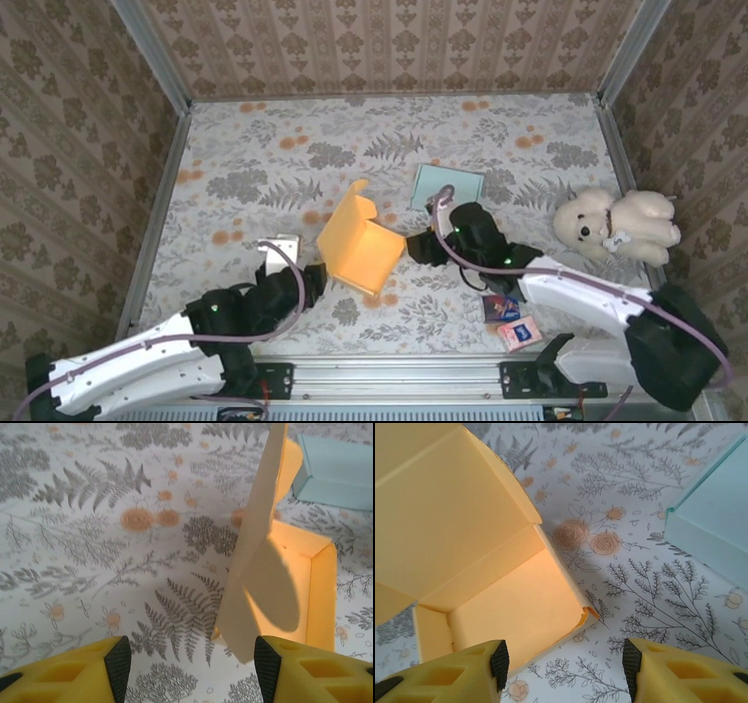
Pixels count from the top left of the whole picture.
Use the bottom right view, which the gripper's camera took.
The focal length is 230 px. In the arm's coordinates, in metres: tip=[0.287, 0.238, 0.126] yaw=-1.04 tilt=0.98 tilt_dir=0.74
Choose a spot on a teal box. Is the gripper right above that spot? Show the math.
Teal box: at (714, 528)
Spot straight below the gripper: (605, 668)
Error right in the image ≈ 0.096 m
Error up in the image ≈ 0.088 m
Image right, in the arm's axes = (cos(yaw), sin(yaw)) = (cos(-1.04), sin(-1.04)) = (0.506, -0.862)
Image up, in the arm's axes = (-sin(yaw), cos(yaw)) = (0.862, 0.506)
Move = error right × image right + error up × image up = 0.096 × (0.506, -0.862) + 0.088 × (0.862, 0.506) = (0.124, -0.038) m
Target = tip + move = (0.287, 0.238) + (0.124, -0.038) = (0.411, 0.200) m
Length of the move = √(0.124² + (-0.038)²) = 0.130 m
Lined up (within 0.02 m)? 0.130 ≥ 0.02, so no
